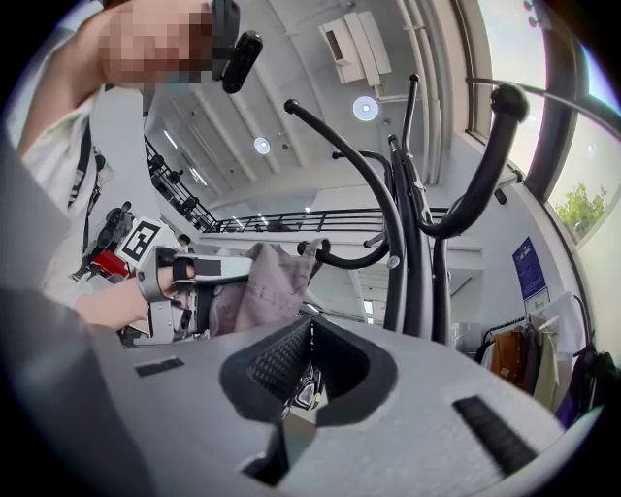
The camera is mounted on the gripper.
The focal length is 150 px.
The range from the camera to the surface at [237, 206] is 20.2 ft.
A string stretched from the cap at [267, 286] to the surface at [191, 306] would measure 0.4 ft.
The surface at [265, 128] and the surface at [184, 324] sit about 19.0 ft from each other.
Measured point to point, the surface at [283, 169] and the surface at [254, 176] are 5.2 ft apart.
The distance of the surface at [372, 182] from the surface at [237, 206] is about 23.4 ft.
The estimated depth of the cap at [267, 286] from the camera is 0.5 ft.
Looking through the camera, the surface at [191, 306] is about 0.5 ft away.
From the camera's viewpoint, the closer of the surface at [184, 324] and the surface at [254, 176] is the surface at [184, 324].
